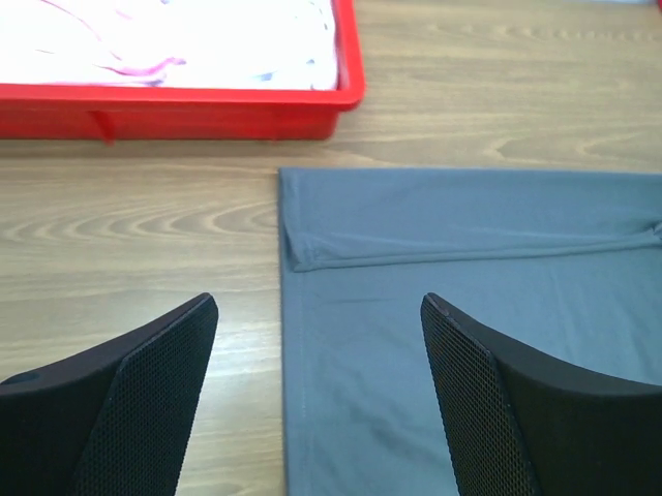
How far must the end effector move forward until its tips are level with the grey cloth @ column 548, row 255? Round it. 7 inches
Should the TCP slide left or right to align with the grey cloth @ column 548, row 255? right
